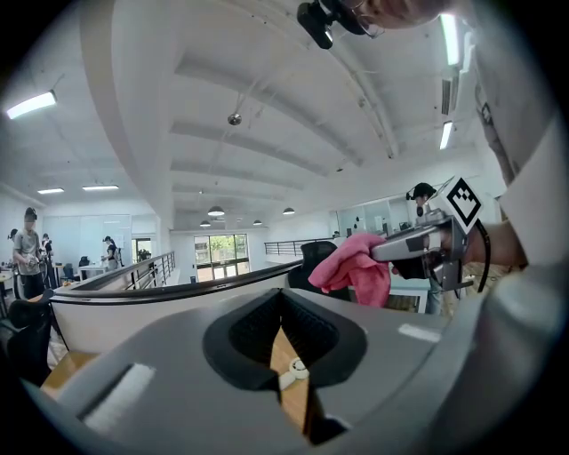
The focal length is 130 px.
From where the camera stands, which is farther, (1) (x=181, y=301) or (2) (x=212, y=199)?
(2) (x=212, y=199)

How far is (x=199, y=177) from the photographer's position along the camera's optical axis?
13.661 ft

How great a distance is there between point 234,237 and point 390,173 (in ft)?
23.627

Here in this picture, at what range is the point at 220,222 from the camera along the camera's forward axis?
6520 mm

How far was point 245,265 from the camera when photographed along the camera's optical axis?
638.0 cm

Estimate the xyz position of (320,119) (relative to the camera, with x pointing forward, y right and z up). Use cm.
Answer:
(252.3, 89.8, 241.3)

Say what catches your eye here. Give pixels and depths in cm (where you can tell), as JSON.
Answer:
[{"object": "cloth", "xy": [359, 270], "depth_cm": 18.6}, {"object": "fan", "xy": [294, 368]}]

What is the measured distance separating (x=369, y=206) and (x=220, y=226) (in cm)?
698.0

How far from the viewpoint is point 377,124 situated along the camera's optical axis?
7.154 feet

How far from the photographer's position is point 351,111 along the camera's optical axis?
7.204ft

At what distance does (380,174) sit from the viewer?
4096 millimetres

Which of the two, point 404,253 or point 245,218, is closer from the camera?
point 404,253

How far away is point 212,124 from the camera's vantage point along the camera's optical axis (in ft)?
7.955

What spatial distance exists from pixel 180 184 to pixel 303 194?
5323 millimetres

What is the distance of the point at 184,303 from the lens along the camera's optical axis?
462mm

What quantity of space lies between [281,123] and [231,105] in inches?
47.18

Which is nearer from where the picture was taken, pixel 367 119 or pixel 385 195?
pixel 367 119

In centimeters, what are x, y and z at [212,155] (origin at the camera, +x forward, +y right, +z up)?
(345.0, -203.3, 205.1)
